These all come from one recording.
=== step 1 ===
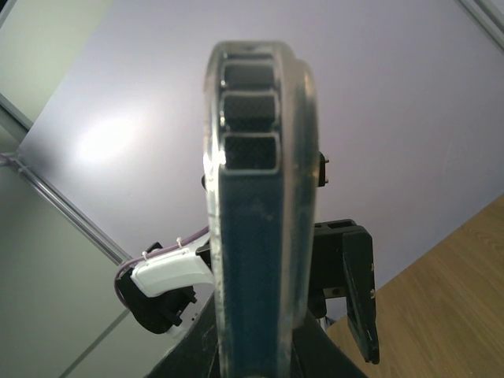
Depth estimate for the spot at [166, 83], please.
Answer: The spot at [166, 83] sits about 0.750 metres away.
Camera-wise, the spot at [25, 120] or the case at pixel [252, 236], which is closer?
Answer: The nearer one is the case at pixel [252, 236].
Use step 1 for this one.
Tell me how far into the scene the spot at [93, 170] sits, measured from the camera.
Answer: Looks like 0.835 metres.
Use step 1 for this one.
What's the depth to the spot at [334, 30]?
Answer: I'd say 0.673 metres.
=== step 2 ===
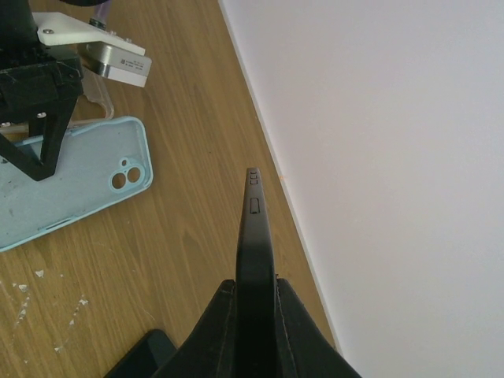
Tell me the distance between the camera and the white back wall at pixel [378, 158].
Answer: 0.469 metres.
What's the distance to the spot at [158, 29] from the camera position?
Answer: Maybe 0.427 metres.
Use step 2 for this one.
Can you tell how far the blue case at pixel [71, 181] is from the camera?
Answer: 0.264 metres.
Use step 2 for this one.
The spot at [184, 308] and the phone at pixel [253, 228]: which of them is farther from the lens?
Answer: That's the spot at [184, 308].
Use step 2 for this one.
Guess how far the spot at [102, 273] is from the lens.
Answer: That's 0.296 metres.
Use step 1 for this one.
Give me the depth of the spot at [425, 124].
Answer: Close to 0.697 metres.
